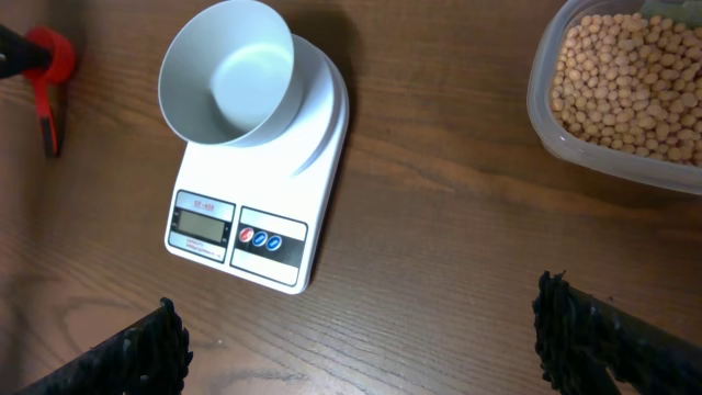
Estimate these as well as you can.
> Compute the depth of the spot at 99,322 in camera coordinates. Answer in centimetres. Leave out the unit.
36.8
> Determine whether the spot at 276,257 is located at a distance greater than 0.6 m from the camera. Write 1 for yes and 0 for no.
0
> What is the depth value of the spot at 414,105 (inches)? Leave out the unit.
12.1
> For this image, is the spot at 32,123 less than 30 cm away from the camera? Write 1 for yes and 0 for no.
0
